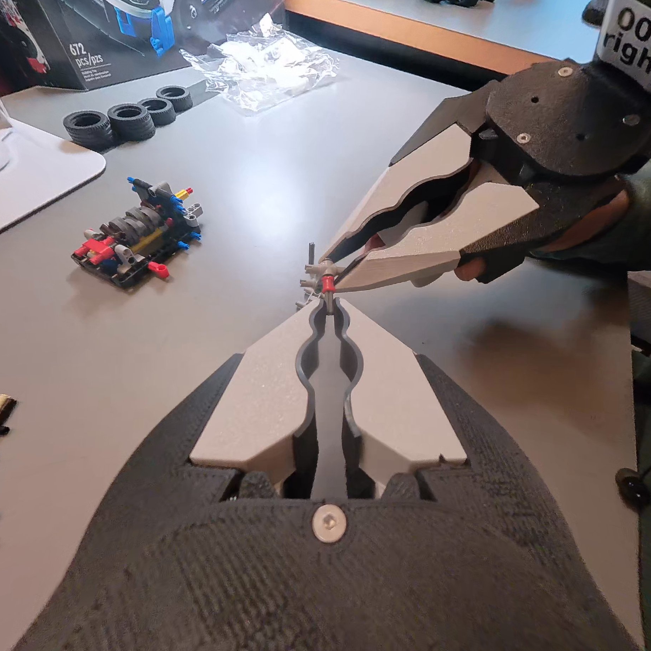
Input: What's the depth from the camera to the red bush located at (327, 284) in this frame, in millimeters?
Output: about 148 millimeters
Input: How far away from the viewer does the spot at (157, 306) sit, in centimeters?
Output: about 23.0 centimeters
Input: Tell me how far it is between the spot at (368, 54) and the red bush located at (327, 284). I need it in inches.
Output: about 26.0 inches
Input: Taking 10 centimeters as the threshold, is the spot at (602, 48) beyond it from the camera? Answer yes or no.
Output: yes
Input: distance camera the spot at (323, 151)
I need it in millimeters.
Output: about 368 millimeters
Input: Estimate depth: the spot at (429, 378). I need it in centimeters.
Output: about 8.6 centimeters
